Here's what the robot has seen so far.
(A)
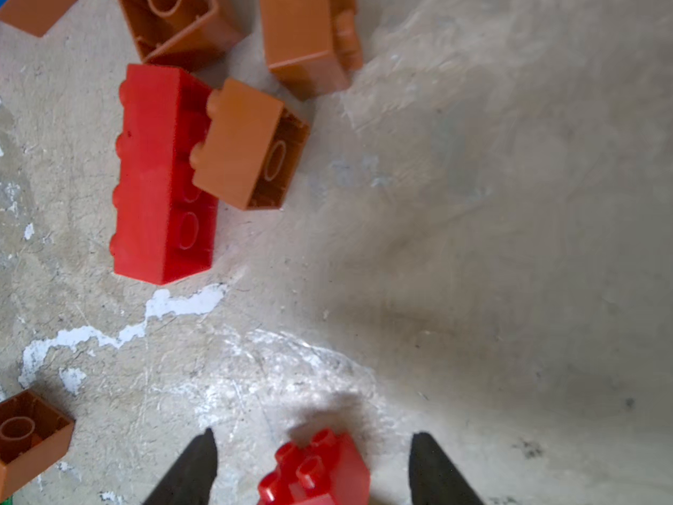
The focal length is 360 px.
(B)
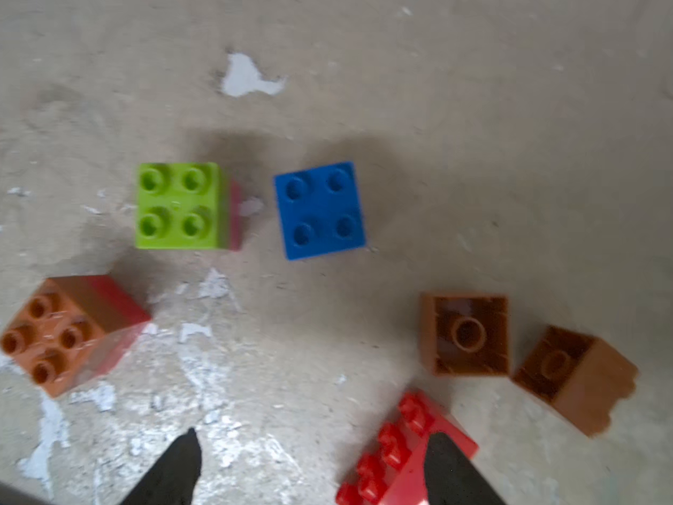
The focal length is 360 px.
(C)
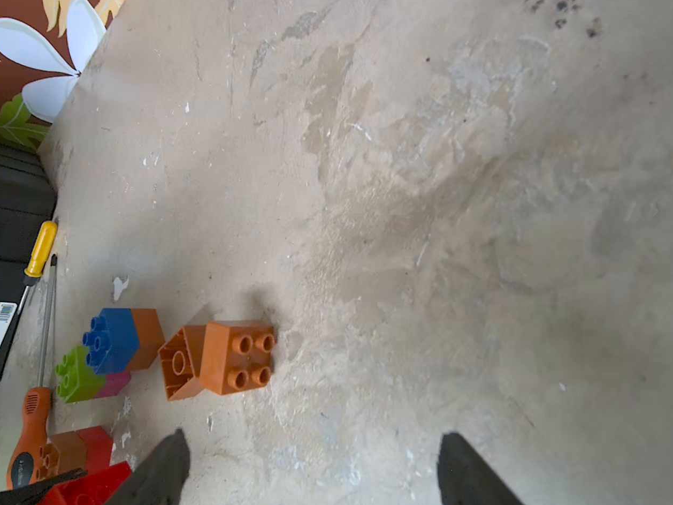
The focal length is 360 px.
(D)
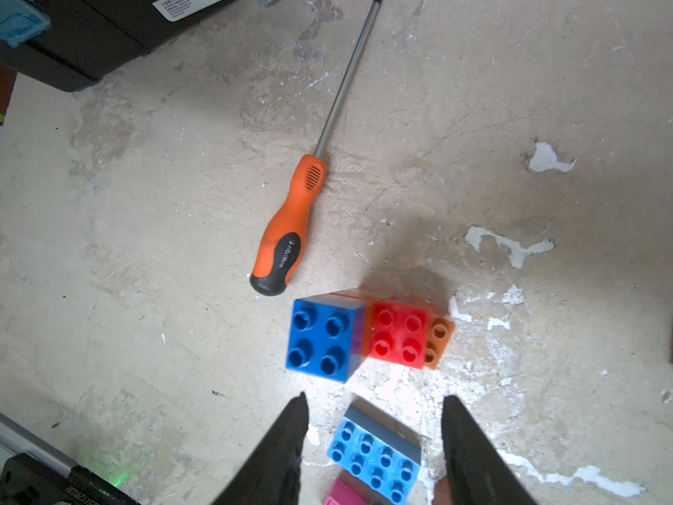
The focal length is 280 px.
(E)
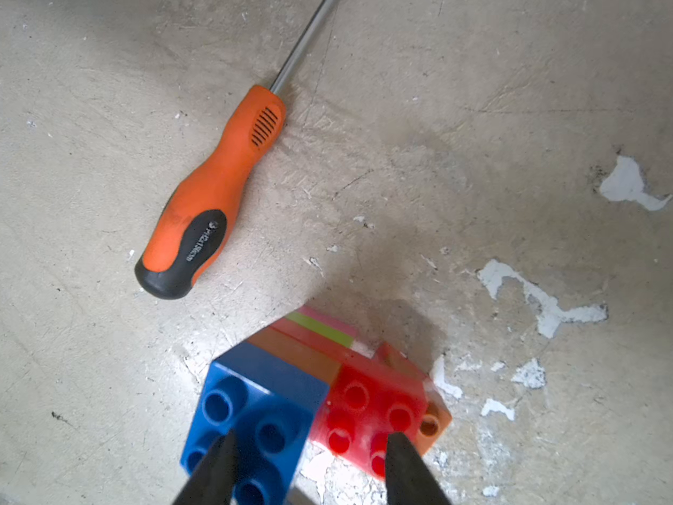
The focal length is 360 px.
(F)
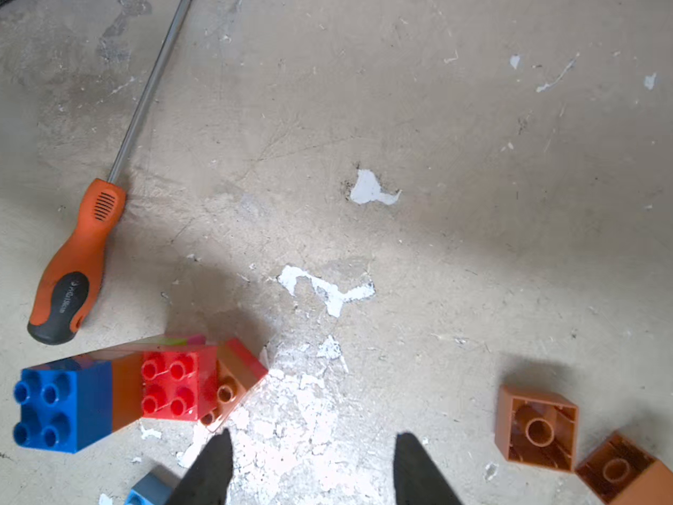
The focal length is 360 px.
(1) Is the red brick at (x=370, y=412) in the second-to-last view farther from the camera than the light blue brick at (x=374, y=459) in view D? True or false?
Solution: false
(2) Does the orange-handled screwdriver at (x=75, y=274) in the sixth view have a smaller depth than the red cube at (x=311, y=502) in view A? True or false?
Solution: false
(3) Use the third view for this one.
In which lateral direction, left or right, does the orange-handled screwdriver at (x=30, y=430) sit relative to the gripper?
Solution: left
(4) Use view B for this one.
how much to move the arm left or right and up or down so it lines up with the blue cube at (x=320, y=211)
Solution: right by 0.3 centimeters, up by 3.8 centimeters
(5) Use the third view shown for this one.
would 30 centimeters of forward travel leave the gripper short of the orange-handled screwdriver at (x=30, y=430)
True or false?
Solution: false
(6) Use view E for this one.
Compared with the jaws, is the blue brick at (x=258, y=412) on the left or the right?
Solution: left
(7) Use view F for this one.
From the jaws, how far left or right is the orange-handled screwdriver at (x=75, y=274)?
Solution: left by 15.5 centimeters
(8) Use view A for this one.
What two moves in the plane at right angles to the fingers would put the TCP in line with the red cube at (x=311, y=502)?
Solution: right by 0.0 centimeters, down by 2.9 centimeters
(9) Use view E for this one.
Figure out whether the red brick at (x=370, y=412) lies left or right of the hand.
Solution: right
